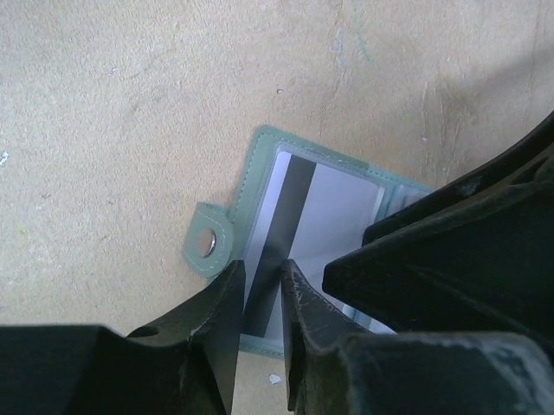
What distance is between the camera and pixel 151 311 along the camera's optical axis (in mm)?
150

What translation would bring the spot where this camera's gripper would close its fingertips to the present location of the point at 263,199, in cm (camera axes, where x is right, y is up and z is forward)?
(0.0, 3.0, 0.7)

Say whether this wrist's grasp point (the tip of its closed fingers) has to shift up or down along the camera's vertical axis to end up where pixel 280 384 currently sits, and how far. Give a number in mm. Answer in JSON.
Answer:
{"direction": "down", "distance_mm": 62}

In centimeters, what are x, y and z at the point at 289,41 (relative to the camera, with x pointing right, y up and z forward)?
(0.4, 7.8, 15.5)

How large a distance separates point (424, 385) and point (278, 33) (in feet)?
0.52

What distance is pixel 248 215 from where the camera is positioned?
0.506 feet

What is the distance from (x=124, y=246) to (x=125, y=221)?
0.036 feet

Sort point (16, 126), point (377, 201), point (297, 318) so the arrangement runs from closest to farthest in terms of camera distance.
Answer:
point (297, 318), point (16, 126), point (377, 201)

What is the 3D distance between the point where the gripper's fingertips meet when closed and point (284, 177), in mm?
42

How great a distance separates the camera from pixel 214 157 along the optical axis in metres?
0.15

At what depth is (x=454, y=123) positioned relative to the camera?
17.9 cm

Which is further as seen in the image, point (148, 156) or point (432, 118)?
point (432, 118)

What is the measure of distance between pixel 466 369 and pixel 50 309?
0.16 meters

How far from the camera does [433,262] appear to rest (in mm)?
103

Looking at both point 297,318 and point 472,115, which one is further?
point 472,115

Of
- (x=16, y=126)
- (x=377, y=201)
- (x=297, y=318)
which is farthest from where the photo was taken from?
(x=377, y=201)

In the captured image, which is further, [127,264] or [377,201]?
[377,201]

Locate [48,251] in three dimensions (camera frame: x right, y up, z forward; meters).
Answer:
(-0.097, -0.017, 0.138)

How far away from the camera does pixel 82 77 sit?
0.446 feet

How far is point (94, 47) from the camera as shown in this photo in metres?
0.14

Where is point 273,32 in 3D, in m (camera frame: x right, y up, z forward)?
(-0.004, 0.081, 0.153)

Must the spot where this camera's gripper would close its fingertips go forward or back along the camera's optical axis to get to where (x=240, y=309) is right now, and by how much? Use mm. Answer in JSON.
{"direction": "back", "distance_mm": 24}

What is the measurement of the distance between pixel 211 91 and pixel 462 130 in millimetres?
133

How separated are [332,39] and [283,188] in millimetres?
76

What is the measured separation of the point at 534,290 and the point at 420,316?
0.03 metres

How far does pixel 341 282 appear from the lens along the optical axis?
0.13 m

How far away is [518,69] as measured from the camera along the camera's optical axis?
0.611ft
